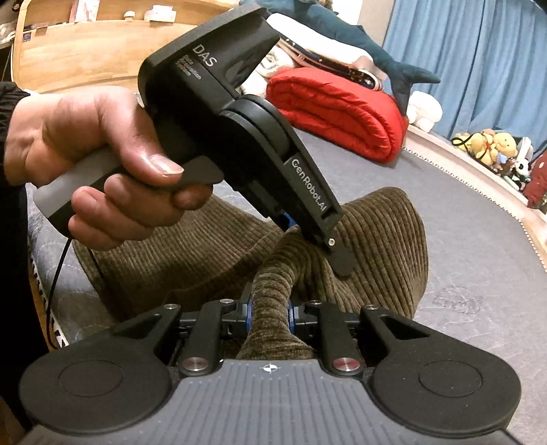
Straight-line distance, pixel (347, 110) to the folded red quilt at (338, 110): 1.6 inches.
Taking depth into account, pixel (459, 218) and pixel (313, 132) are 26.2 inches apart.
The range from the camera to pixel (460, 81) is 51.2 inches.
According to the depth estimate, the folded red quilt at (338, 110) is 34.1 inches from the camera.
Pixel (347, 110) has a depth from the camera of 32.9 inches.
